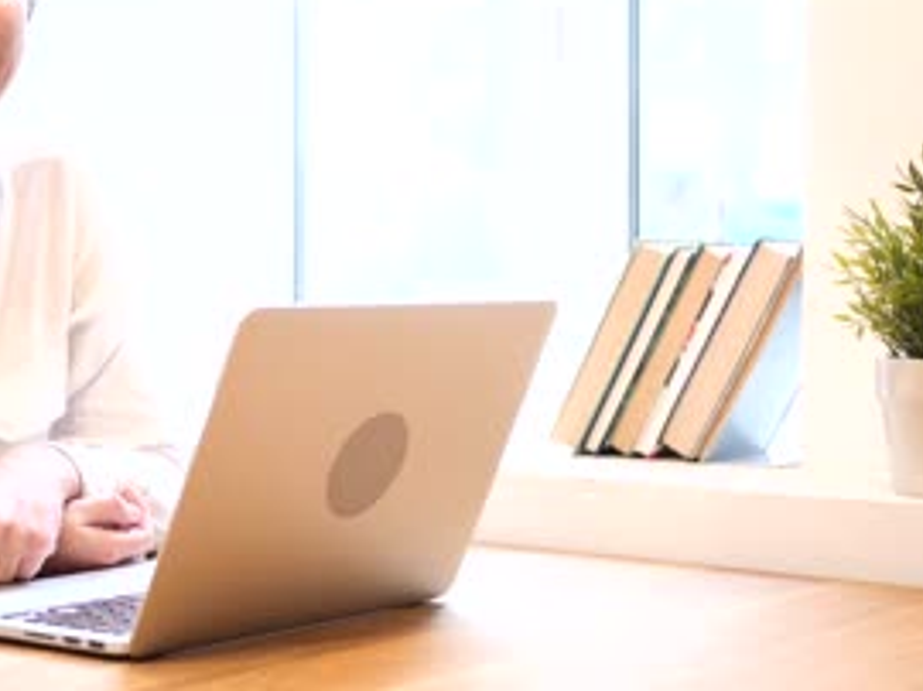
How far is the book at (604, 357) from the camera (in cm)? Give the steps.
Edge pixels: (654, 243), (564, 445)
Physical span ~ 23.4 cm
Apparent span = sqrt((654 - 564)**2 + (445 - 243)**2) = 221 px
Focal length ~ 2190 px
Depth = focal length * physical span / apparent span = 2190 * 23.4 / 221 = 231.9 cm
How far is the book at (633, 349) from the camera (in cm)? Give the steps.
Edge pixels: (686, 244), (592, 454)
Physical span ~ 24.0 cm
Apparent span = sqrt((686 - 592)**2 + (454 - 244)**2) = 230 px
Depth = focal length * physical span / apparent span = 2190 * 24.0 / 230 = 228.5 cm
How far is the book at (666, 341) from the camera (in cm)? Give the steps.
Edge pixels: (713, 252), (617, 451)
Physical span ~ 23.0 cm
Apparent span = sqrt((713 - 617)**2 + (451 - 252)**2) = 221 px
Depth = focal length * physical span / apparent span = 2190 * 23.0 / 221 = 227.9 cm
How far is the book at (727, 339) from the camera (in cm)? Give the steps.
Edge pixels: (787, 243), (678, 458)
Physical span ~ 24.5 cm
Apparent span = sqrt((787 - 678)**2 + (458 - 243)**2) = 241 px
Depth = focal length * physical span / apparent span = 2190 * 24.5 / 241 = 222.6 cm
